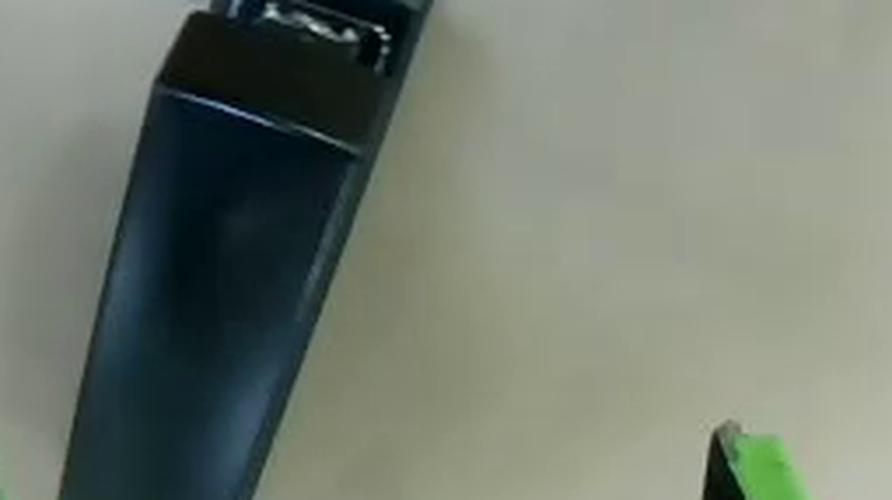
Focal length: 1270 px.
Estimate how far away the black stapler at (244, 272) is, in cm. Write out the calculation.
Physical size ~ 2.7 cm
Edge pixels: (121, 227), (321, 300)
Size in pixels = sqrt((321 - 121)**2 + (300 - 227)**2) = 213 px
Depth = focal length * physical size / size in pixels = 1270 * 2.7 / 213 = 16.1 cm
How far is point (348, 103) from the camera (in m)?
0.152
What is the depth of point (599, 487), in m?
0.223
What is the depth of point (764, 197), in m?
0.201
